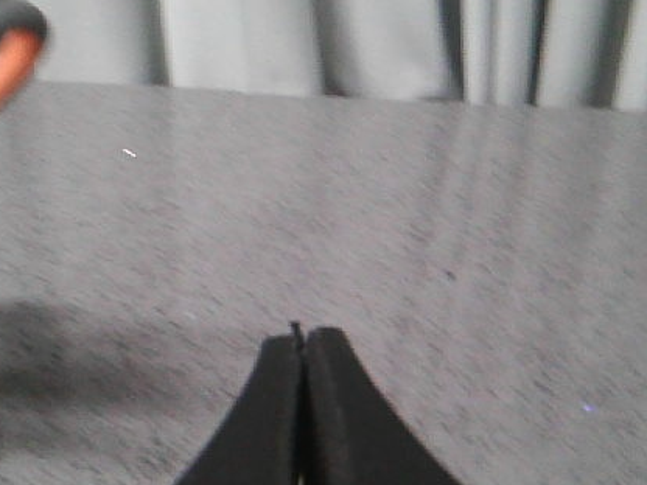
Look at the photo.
Given the spot at pixel (560, 13) and the spot at pixel (440, 484), return the one closer to the camera.
The spot at pixel (440, 484).
Report the depth difference of the spot at pixel (580, 118) with respect to the spot at pixel (0, 53). Round it.
32 centimeters.
Quick one: depth of the spot at pixel (125, 137)? Round it.
53 centimeters.
Tell me the distance from the viewpoint to the spot at pixel (605, 45). Round it.
59 centimeters.
How far off is the spot at pixel (416, 13) from whoever took this picture? Round it.
60 centimeters.
What's the distance between the spot at pixel (605, 45) and the spot at pixel (560, 13)? Round it.
5 centimeters.
